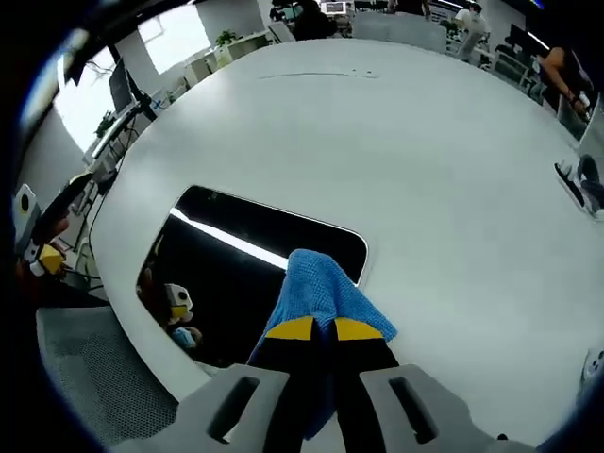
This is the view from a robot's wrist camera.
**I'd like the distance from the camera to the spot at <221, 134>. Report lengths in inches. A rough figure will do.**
11in

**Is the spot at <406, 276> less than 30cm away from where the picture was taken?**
yes

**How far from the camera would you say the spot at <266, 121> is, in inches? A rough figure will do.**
10in

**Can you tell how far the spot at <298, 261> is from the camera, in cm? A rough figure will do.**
14cm

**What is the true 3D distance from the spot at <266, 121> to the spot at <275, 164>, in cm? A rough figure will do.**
11cm

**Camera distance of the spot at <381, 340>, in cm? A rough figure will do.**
8cm

